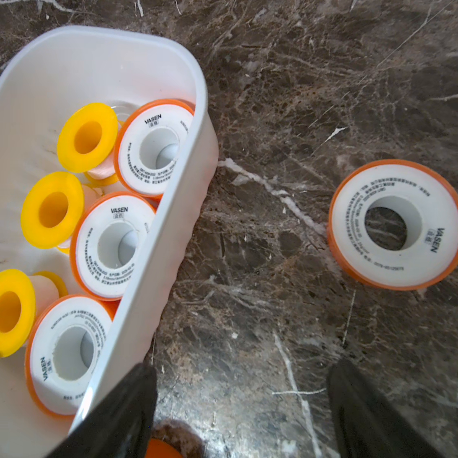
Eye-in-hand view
The sealing tape spool seen at (400, 185) sits 5.2 inches from the gripper's fingertips.
From the end effector fingertips to the yellow spool seen at (17, 295) it is 7.9 inches.
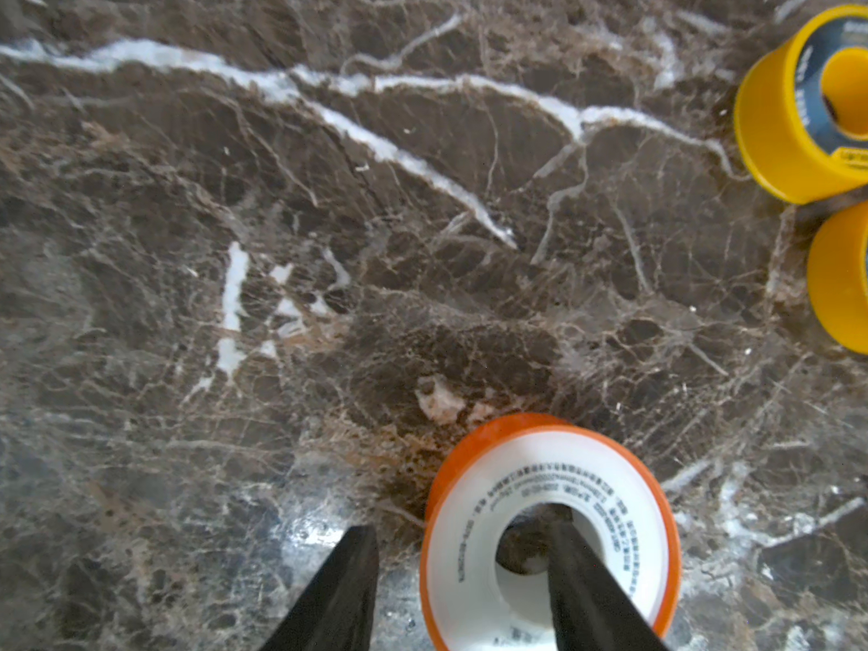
The orange sealing tape spool seen at (816, 148) sits 6.1 inches from the gripper's fingertips.
From the end effector fingertips to the plain yellow plastic tape spool seen at (842, 268) it is 5.9 inches.
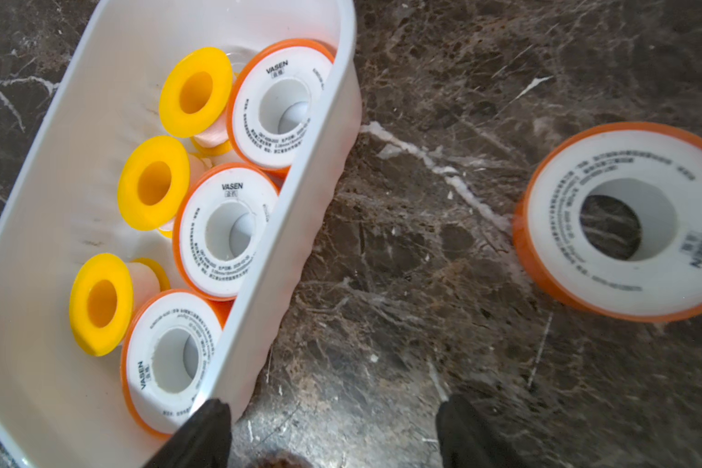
The white storage box seen at (46, 392) sits 6.9 inches from the gripper's fingertips.
From the end effector fingertips to the yellow spool seen at (113, 287) it is 7.0 inches.
